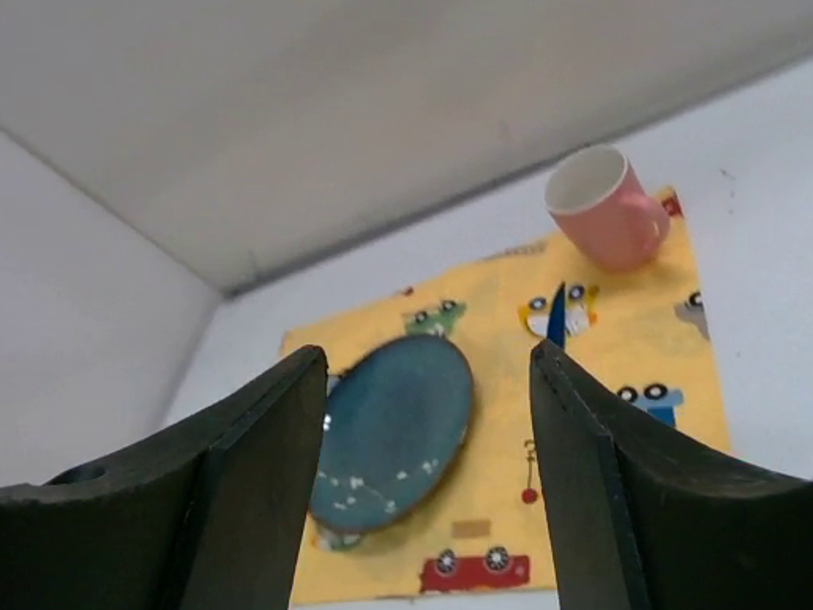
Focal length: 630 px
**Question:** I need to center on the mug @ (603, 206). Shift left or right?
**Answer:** right

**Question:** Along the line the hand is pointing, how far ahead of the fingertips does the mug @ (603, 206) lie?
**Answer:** 29.7 cm

